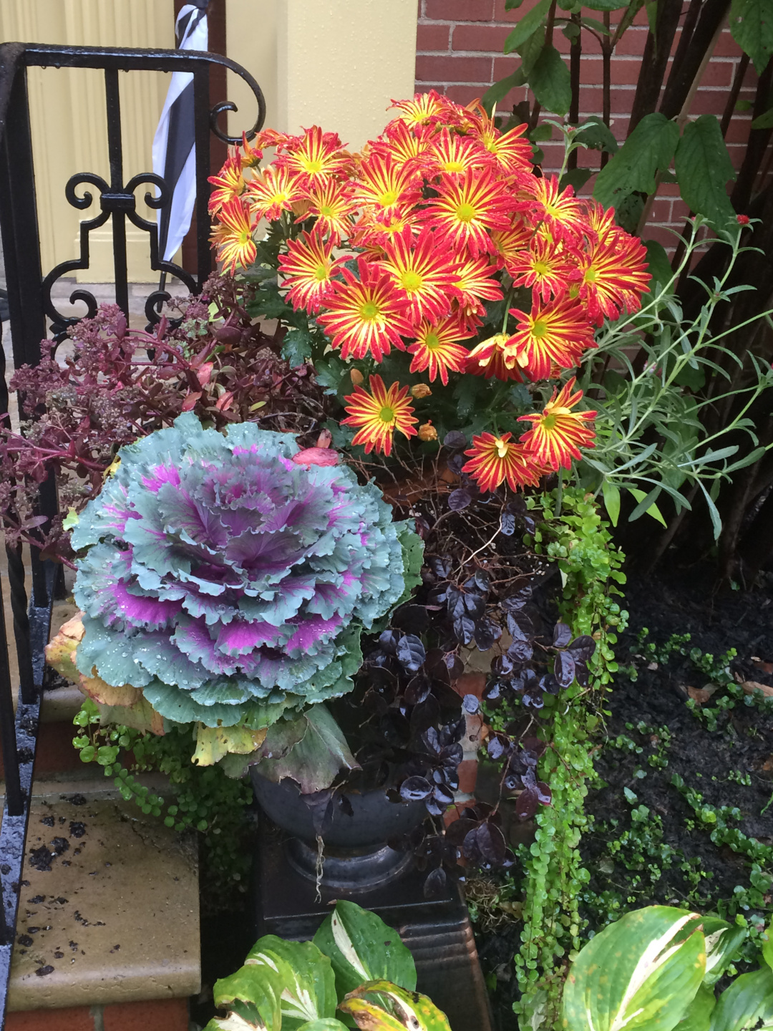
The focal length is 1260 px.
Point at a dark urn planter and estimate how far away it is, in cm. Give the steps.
Pixel: (340, 834)
Edges: (255, 797), (410, 857)
Size in the image = sqrt((410 - 255)^2 + (857 - 797)^2) = 166 px
Physical size: about 16.9 cm
Depth = focal length * physical size / size in the image = 1260 * 16.9 / 166 = 128.3 cm
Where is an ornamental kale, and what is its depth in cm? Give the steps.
Pixel: (233, 574)
Edges: (75, 583), (419, 565)
Size in the image = sqrt((419 - 75)^2 + (583 - 565)^2) = 344 px
Physical size: about 29.1 cm
Depth = focal length * physical size / size in the image = 1260 * 29.1 / 344 = 106.6 cm
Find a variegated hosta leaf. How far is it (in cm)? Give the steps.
Pixel: (364, 949)
Edges: (323, 921), (416, 986)
Size in the image = sqrt((416 - 323)^2 + (986 - 921)^2) = 113 px
Physical size: about 10.9 cm
Depth = focal length * physical size / size in the image = 1260 * 10.9 / 113 = 121.5 cm
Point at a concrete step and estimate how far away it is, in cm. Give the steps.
Pixel: (103, 904)
Edges: (93, 782), (109, 1003)
Size in the image = sqrt((109 - 93)^2 + (1003 - 782)^2) = 222 px
Physical size: about 22.7 cm
Depth = focal length * physical size / size in the image = 1260 * 22.7 / 222 = 128.8 cm
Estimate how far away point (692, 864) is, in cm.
158.1
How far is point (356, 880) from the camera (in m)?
1.338
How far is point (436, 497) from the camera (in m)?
1.207
